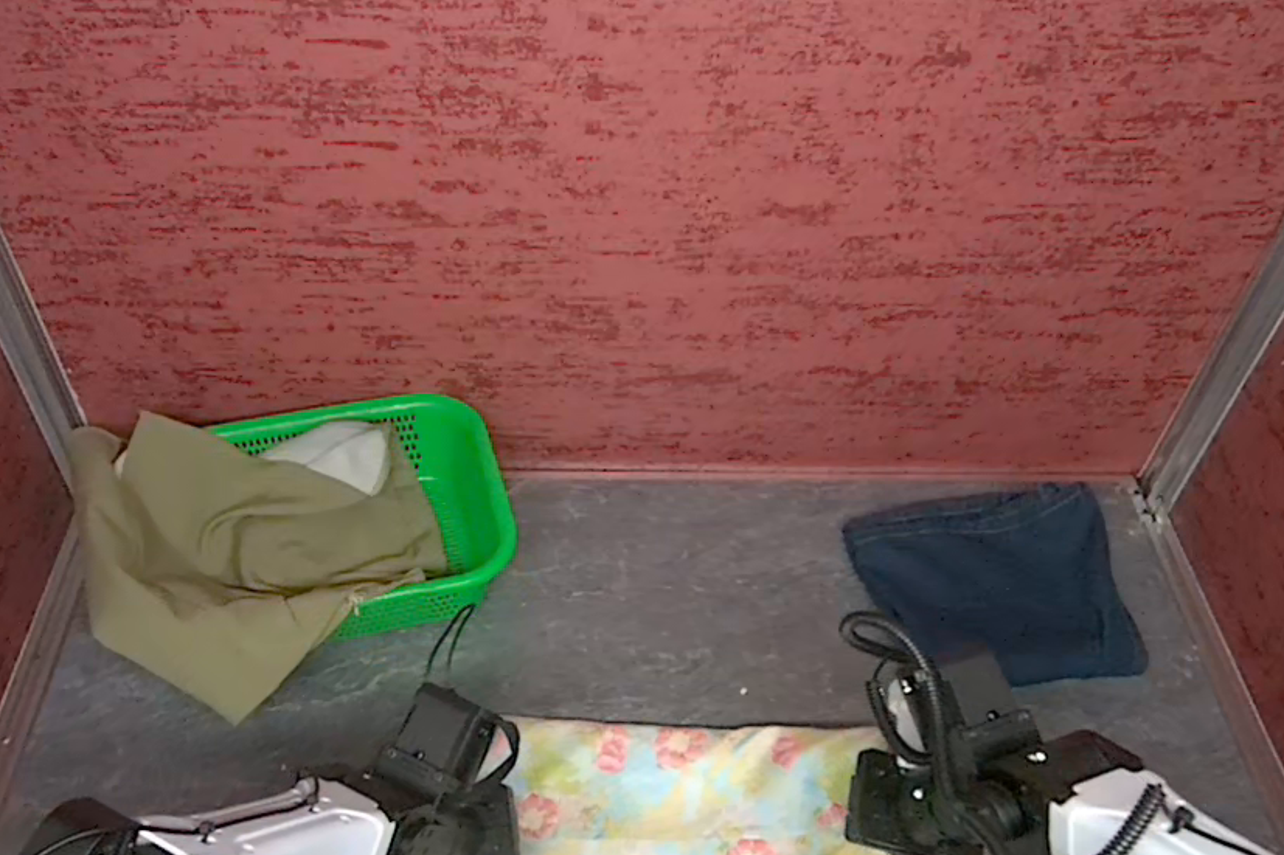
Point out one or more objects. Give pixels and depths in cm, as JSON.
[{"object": "blue denim skirt", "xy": [1051, 578], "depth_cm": 111.0}, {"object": "olive green skirt", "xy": [218, 565], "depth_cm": 114.1}]
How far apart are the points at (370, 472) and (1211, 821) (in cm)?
83.8
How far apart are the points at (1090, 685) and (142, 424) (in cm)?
96.3
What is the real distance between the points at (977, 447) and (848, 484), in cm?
14.9
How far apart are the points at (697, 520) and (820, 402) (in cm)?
18.0
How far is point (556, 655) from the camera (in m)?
1.077
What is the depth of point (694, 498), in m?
1.228
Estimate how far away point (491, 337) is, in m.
1.128
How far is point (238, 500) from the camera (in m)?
1.165
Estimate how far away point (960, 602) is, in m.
1.101
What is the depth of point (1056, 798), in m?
0.616
